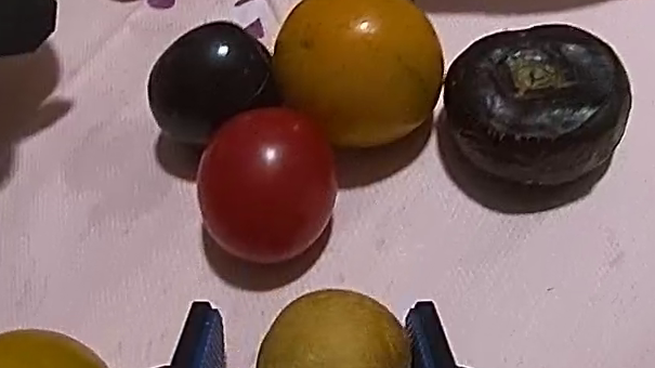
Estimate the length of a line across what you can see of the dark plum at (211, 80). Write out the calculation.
Physical size: about 3.0 cm
Edge pixels: (152, 115), (265, 48)
Size in pixels = sqrt((265 - 152)^2 + (115 - 48)^2) = 131 px
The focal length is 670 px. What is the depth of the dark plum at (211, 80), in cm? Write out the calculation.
Distance = focal length * physical size / size in pixels = 670 * 3.0 / 131 = 15.3 cm
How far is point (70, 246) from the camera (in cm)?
15.1
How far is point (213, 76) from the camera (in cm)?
14.4
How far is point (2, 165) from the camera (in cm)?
16.8
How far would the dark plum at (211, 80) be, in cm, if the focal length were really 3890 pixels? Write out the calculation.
Distance = focal length * physical size / size in pixels = 3890 * 3.0 / 131 = 89.1 cm
